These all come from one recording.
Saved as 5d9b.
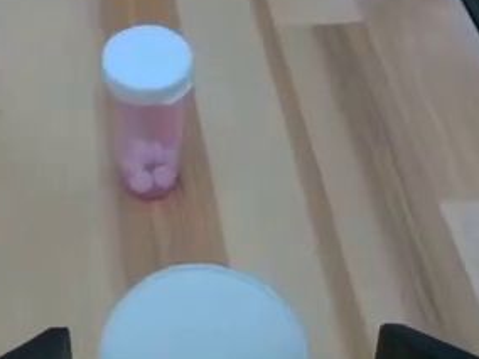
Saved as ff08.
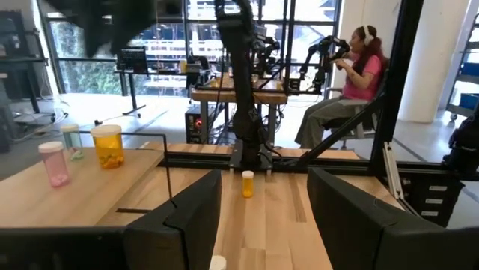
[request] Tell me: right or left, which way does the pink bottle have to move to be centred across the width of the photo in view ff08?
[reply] Right.
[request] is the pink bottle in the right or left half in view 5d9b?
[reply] Left.
